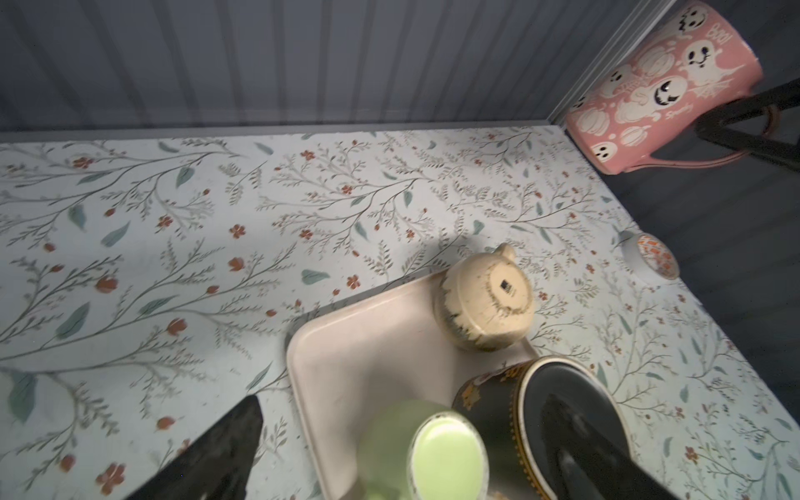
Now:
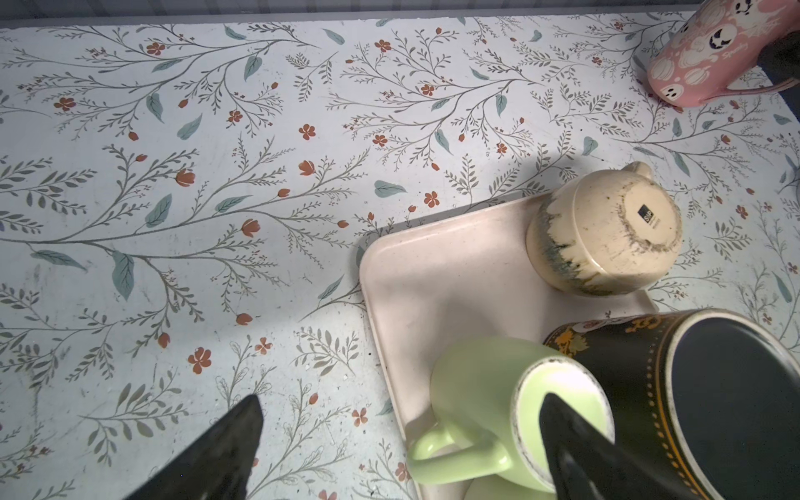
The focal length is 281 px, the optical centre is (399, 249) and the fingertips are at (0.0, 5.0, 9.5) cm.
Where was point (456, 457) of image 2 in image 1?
out of view
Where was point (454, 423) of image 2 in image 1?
[375, 491]
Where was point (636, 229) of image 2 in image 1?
[500, 299]
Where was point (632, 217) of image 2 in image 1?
[496, 290]
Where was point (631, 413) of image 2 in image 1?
[504, 448]
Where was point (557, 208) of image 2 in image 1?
[448, 285]
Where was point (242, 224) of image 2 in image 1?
[168, 324]
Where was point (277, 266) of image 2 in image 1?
[203, 362]
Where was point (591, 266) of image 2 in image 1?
[475, 330]
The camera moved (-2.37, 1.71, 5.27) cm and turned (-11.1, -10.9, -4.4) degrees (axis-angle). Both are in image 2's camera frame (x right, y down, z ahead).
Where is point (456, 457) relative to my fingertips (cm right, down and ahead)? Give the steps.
In image 1: out of view, so can't triangulate
Depth ≈ 15.6 cm
Right of the camera ≈ 3.2 cm
Down from the camera ≈ 10.9 cm
From the fingertips = (right, down, depth) - fingertips = (3.2, 10.9, 15.6) - (0.0, 5.0, 9.5) = (3.2, 5.9, 6.1) cm
Between the fingers? no
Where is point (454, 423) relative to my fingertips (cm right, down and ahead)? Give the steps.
In image 1: (375, 491)
Lens distortion: small
Corrected for the turn = (375, 491) rotated by (11.1, 10.9, 4.4) degrees = (414, 408)
Shift in x = 414 - 454 = -40 px
Pixels from centre = 414 - 399 = 15 px
Depth = (focal length * move right - pixels from centre * move ahead) / shift = (281 * (-2.37) - 15 * 5.27) / (-40) = (-665.97 - 79.05) / (-40) = -745.02 / (-40) = 18.6 cm
Right of the camera ≈ 3.7 cm
Down from the camera ≈ 10.8 cm
From the fingertips = (right, down, depth) - fingertips = (3.7, 10.8, 18.6) - (0.0, 5.0, 9.5) = (3.7, 5.8, 9.1) cm
Between the fingers? no
